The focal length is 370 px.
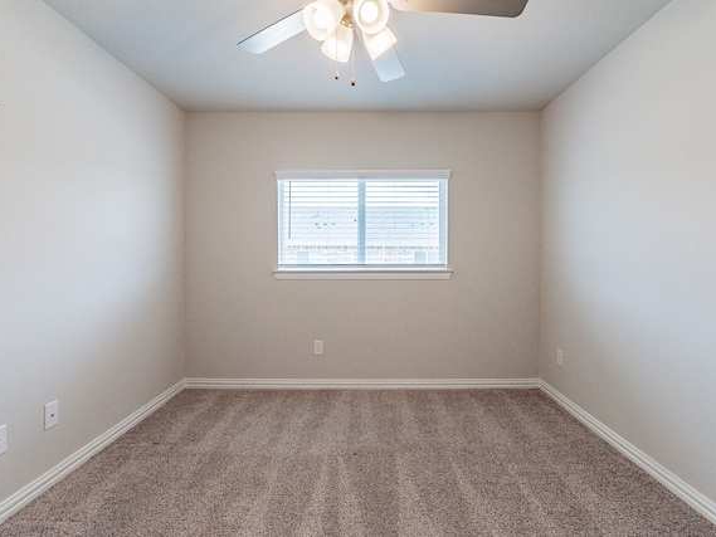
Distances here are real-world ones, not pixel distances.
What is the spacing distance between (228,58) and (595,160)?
2.40 meters

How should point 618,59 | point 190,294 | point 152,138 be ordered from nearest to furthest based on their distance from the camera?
point 618,59 → point 152,138 → point 190,294

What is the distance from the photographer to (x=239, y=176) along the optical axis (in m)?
3.14

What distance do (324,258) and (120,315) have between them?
1.53m

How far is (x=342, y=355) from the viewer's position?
3.17 m

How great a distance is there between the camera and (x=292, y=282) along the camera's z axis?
3155 millimetres

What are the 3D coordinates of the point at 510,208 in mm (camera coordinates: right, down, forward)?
(1279, -506, 3128)

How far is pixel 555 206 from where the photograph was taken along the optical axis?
9.49 feet

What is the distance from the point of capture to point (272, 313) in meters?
3.16

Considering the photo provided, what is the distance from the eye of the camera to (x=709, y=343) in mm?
1614

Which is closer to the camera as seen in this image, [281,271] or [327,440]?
[327,440]

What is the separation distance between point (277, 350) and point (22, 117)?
7.20 ft

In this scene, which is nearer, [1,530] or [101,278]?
[1,530]

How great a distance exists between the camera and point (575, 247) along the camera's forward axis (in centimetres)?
263

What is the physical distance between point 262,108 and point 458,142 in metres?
1.64

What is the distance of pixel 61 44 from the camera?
1.89m

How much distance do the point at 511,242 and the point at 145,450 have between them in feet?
9.81

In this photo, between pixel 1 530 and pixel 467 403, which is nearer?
pixel 1 530

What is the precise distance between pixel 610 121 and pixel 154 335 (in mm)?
3361

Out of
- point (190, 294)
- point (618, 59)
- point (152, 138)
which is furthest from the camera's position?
point (190, 294)

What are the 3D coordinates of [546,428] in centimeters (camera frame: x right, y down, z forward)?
(122, 104, 242)

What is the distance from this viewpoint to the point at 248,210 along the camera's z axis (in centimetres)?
314

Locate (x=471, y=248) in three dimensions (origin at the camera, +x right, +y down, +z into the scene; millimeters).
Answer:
(955, -169, 3139)
